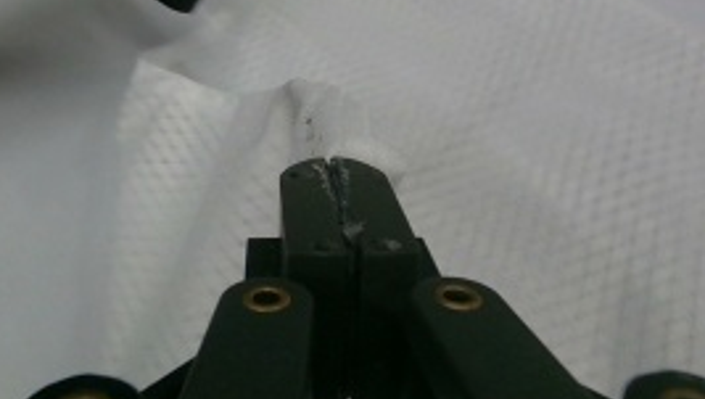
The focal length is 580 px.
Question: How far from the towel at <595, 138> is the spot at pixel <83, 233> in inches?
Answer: Approx. 8.0 inches.

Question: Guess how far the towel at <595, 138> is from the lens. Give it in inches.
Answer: Approx. 8.7 inches.

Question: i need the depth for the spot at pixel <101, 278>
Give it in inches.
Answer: Approx. 8.6 inches.

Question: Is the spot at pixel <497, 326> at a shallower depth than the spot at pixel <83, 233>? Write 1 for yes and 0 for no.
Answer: 1

